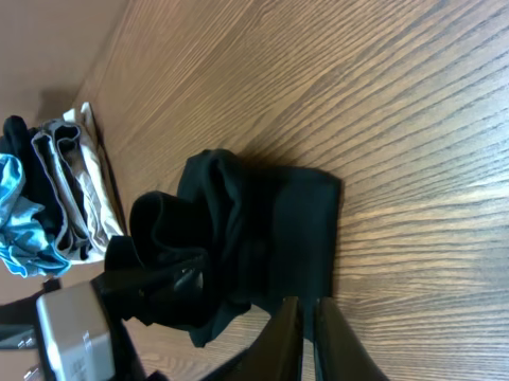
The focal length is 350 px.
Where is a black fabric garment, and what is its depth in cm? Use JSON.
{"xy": [16, 139], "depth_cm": 57.2}
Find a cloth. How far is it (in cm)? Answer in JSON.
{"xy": [4, 213], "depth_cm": 54.2}
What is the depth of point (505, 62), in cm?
20.2
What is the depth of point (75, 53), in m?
0.56
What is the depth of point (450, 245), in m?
0.24
